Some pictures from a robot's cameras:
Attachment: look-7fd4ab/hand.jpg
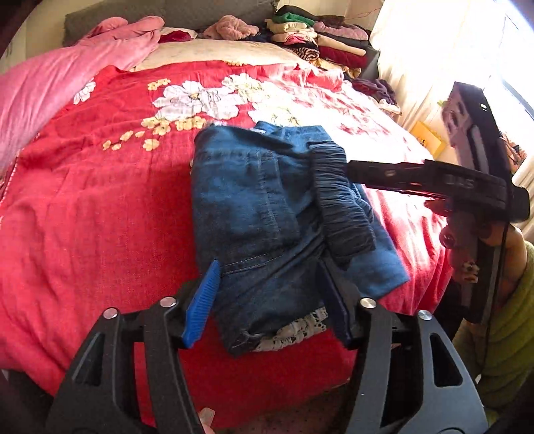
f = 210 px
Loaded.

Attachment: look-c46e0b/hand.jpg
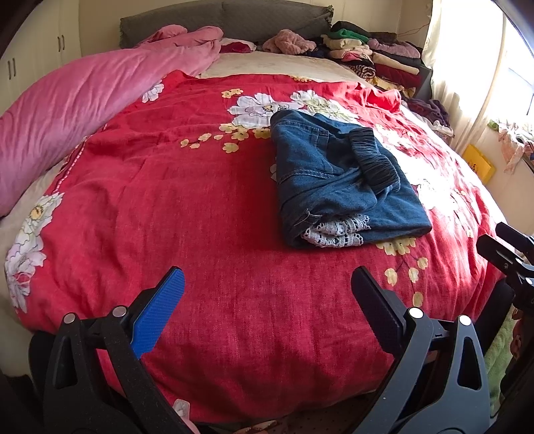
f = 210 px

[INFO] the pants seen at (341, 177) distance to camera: 17.5 cm
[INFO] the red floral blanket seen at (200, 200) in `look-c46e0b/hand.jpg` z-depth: 21.2 cm
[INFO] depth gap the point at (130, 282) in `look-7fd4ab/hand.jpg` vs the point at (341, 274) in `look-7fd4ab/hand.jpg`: 3.7 cm
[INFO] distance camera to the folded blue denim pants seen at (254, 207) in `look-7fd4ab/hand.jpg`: 14.3 cm
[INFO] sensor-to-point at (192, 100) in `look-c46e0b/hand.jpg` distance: 34.1 cm
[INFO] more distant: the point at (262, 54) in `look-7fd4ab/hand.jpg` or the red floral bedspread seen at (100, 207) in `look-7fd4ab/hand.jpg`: the point at (262, 54) in `look-7fd4ab/hand.jpg`
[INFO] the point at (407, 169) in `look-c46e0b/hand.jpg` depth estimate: 28.3 cm
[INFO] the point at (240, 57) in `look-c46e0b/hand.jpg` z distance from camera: 100.5 cm
